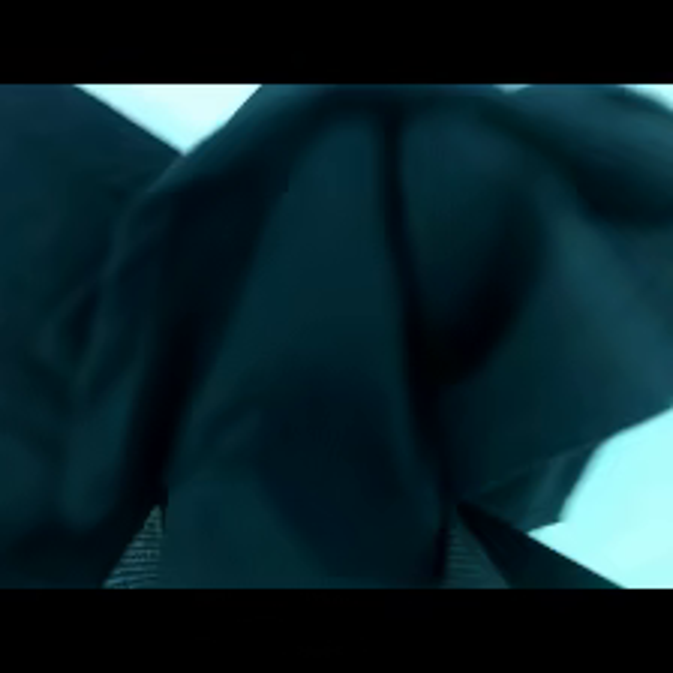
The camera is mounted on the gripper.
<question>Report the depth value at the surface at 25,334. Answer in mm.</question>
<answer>The surface at 25,334 sits about 266 mm away.</answer>
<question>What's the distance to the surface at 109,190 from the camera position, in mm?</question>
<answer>Looks like 248 mm.</answer>
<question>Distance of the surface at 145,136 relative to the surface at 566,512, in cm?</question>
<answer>Looks like 20.3 cm.</answer>
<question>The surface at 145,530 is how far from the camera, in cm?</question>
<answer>About 17.1 cm from the camera.</answer>
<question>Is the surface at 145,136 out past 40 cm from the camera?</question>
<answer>no</answer>
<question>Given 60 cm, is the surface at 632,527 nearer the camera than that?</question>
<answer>yes</answer>
